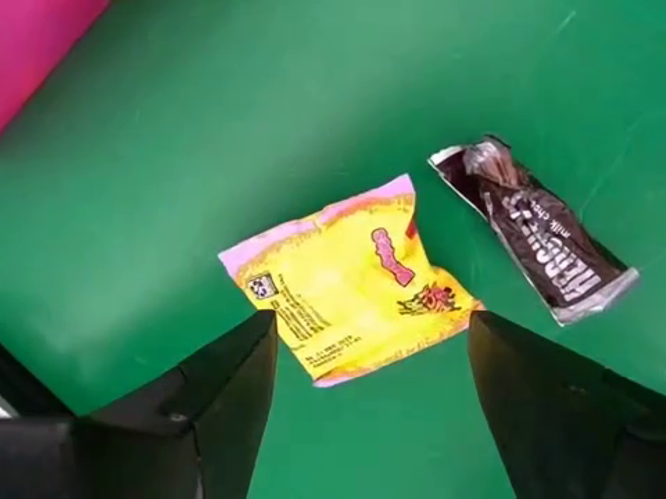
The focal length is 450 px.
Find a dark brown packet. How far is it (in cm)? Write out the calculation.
Pixel: (534, 236)
Opposite edges: (448, 147), (608, 307)
Apparent size = √((608 − 448)² + (307 − 147)²) = 226 px
True size ≈ 8.3 cm
Depth = focal length × true size ÷ apparent size = 450 × 8.3 ÷ 226 = 16.5 cm
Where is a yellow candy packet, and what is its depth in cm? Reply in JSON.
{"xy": [347, 279], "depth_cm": 15.9}
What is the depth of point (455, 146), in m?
0.167
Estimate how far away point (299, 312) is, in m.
0.168
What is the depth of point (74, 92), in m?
0.178
